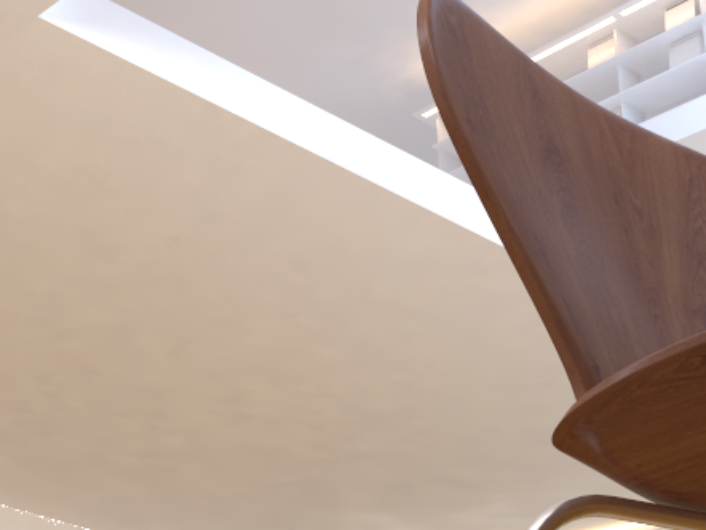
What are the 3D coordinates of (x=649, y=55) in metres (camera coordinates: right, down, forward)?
(2.22, -1.57, 11.34)

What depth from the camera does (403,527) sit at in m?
9.90

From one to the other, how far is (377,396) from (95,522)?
120 inches

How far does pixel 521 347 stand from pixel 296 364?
118 cm

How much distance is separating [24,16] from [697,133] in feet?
17.3

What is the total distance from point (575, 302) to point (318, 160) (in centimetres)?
499

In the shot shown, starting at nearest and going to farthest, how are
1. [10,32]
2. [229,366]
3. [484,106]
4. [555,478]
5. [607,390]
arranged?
[607,390], [484,106], [10,32], [229,366], [555,478]

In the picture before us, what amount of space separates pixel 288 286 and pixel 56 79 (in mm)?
1827

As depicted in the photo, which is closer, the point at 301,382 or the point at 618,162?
the point at 618,162

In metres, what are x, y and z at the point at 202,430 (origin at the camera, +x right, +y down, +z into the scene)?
(-0.90, 0.99, 8.43)

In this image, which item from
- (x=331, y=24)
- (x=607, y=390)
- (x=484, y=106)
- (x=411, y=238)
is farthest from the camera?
(x=331, y=24)

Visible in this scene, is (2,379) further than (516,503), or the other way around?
(516,503)

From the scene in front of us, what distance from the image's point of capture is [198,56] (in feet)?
18.1

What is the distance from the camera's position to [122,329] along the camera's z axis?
285 inches

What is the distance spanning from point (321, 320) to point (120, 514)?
11.2ft

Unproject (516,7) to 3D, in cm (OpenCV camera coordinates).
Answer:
(129, -206, 1196)

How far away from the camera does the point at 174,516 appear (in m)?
9.83

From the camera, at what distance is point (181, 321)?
23.4 feet

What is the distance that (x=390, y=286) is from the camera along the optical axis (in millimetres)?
6755

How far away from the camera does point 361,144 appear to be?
5992 millimetres

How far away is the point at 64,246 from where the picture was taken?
6459 mm

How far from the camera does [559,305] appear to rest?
0.84m

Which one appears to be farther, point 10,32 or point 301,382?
point 301,382
